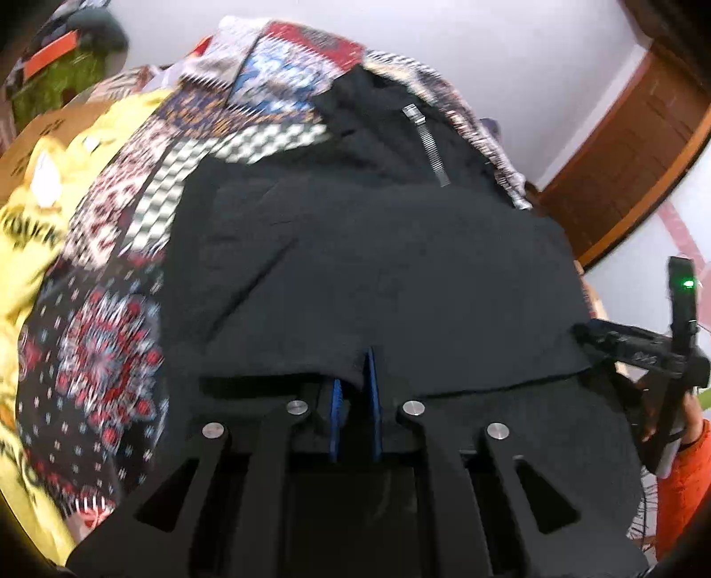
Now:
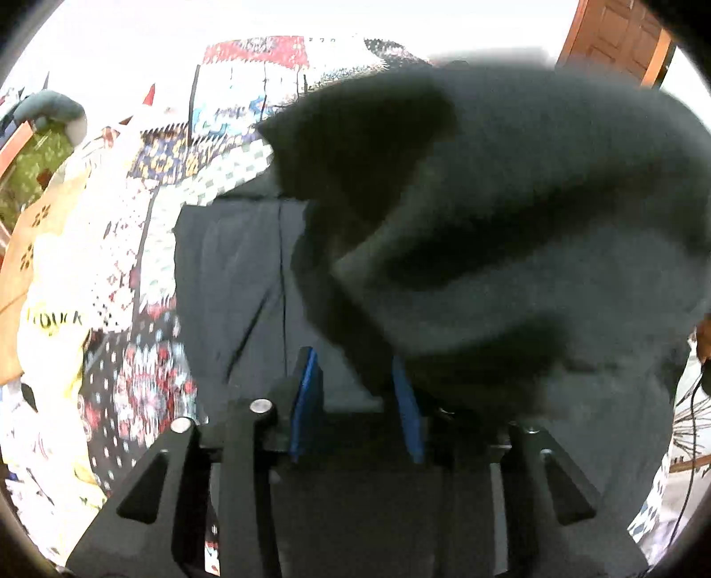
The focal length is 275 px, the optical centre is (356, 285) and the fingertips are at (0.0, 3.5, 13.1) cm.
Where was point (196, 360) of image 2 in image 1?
[170, 327]
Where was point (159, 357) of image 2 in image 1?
[128, 311]
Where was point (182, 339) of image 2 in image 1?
[160, 299]
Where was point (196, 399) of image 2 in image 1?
[158, 372]
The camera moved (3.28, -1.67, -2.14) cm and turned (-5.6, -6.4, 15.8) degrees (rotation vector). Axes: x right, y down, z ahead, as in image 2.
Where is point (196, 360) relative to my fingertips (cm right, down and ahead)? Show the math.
In image 1: (170, 327)
Lens distortion: too large to triangulate
Depth ≈ 17.7 cm
Right of the camera ≈ -12.1 cm
Down from the camera ≈ 5.7 cm
Offset = (right, down, depth) - fingertips = (-12.1, 5.7, 17.7) - (0.0, 3.5, 13.1) = (-12.1, 2.2, 4.6) cm
Would the fingertips close on that exact spot? no
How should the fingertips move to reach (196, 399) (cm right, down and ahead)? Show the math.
In image 1: (158, 372)
Lens distortion: noticeable, but triangulation still works here
Corrected for the turn = (158, 372) rotated by (5.6, 6.4, -15.8) degrees = (230, 380)
Parallax in x = 230 - 196 = 34 px
Pixels from centre = 230 - 356 = -126 px
Depth = (focal length × move right - pixels from centre × move ahead) / parallax = (275 × 3.28 - (-126) × (-2.14)) / 34 = (902 - 269.64) / 34 = 632.36 / 34 = 18.6 cm
Right of the camera ≈ -13.3 cm
Down from the camera ≈ 9.5 cm
Offset = (right, down, depth) - fingertips = (-13.3, 9.5, 18.6) - (0.0, 3.5, 13.1) = (-13.3, 6.0, 5.5) cm
Would the fingertips close on that exact spot? no
